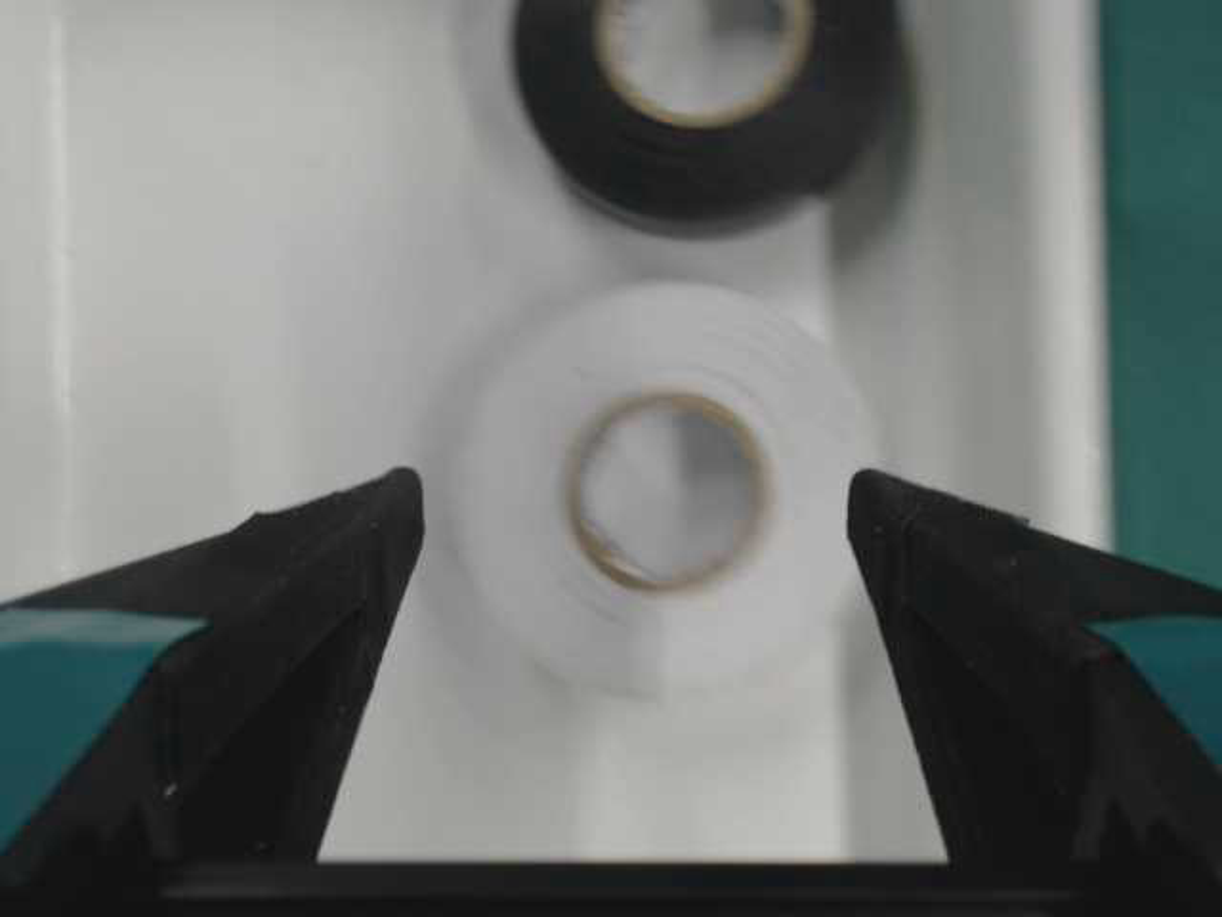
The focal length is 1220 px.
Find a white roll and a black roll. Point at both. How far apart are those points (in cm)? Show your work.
White roll: at (715, 344), depth: about 21.3 cm
Black roll: at (652, 167), depth: about 21.6 cm
Difference across the image: about 3.4 cm
Depth difference = 21.6 - 21.3 = 0.3 cm
Distance = sqrt(difference across the image^2 + depth difference^2) = sqrt(3.4^2 + 0.3^2) = 3.4 cm
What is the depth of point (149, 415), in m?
0.25
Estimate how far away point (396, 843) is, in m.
0.24
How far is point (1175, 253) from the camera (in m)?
0.22
